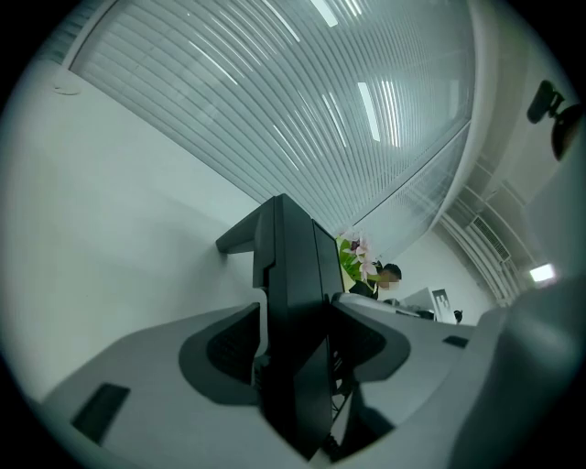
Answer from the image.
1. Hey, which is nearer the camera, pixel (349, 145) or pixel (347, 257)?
pixel (347, 257)
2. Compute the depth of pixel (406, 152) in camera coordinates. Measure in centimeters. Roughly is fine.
47
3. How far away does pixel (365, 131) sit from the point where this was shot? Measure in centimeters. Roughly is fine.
35
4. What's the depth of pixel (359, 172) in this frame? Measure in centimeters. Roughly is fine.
47
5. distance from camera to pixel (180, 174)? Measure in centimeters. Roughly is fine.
17
